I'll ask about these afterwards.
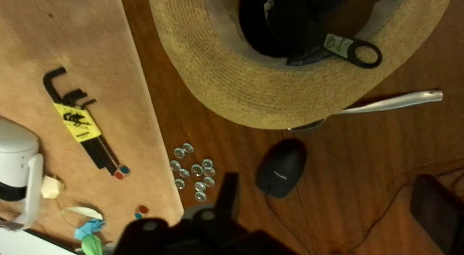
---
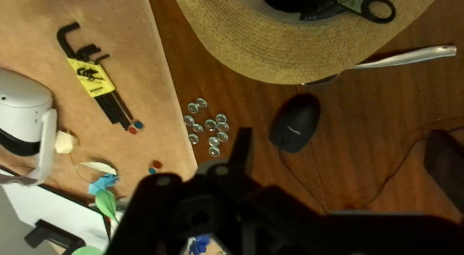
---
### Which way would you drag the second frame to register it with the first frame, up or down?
Down

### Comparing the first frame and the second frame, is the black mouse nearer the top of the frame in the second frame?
Yes

